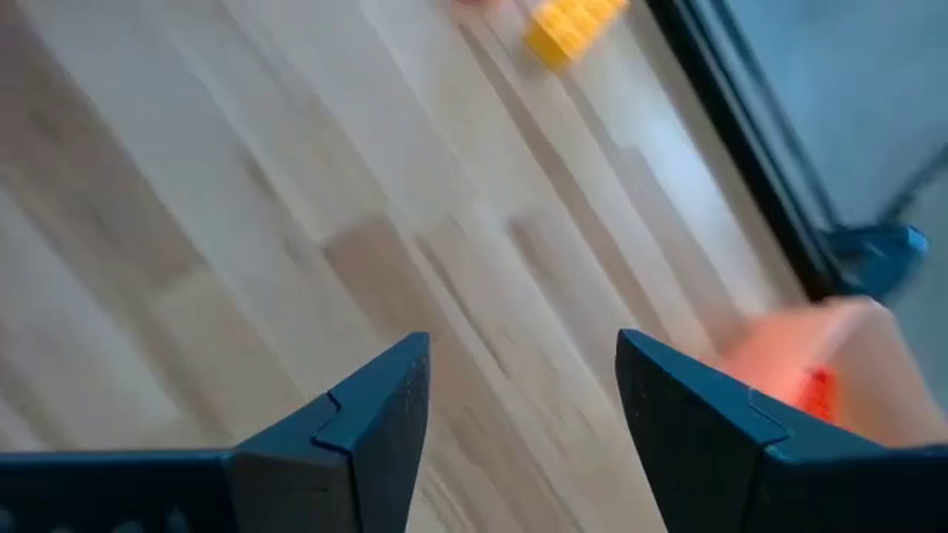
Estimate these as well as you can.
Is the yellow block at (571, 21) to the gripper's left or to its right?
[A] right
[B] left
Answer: A
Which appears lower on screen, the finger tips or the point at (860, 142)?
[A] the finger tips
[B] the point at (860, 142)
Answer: A
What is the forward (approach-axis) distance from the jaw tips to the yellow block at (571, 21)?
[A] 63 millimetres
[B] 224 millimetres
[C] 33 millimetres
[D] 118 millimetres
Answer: B
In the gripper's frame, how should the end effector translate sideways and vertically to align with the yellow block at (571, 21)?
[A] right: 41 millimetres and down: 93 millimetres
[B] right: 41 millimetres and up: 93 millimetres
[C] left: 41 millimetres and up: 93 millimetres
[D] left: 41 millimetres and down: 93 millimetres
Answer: B
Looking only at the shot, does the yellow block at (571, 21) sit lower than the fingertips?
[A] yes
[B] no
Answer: B
